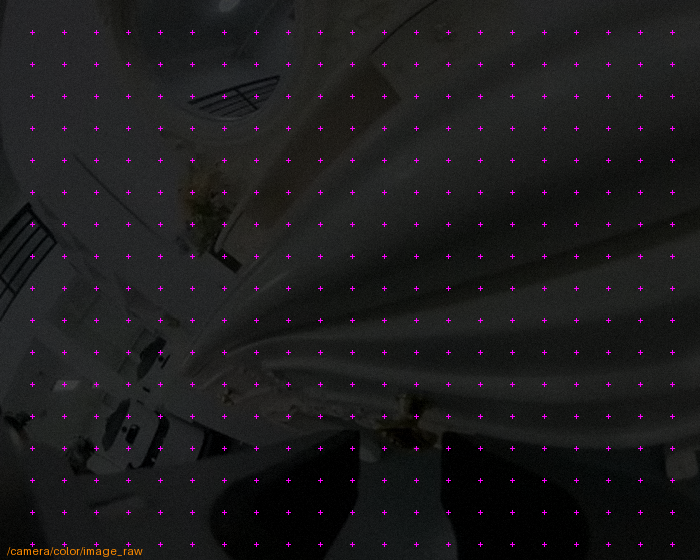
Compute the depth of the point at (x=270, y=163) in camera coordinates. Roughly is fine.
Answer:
42 centimeters
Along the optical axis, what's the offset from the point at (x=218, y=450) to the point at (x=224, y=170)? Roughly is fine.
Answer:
-128 centimeters
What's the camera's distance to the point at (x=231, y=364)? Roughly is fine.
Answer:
32 centimeters
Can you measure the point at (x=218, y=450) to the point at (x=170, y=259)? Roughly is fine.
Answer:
181 centimeters
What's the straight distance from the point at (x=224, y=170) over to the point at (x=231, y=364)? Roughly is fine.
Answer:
51 centimeters
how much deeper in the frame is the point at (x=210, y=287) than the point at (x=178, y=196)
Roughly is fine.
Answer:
60 centimeters
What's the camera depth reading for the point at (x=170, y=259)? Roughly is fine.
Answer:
113 centimeters
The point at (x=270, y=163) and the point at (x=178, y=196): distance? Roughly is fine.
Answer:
38 centimeters
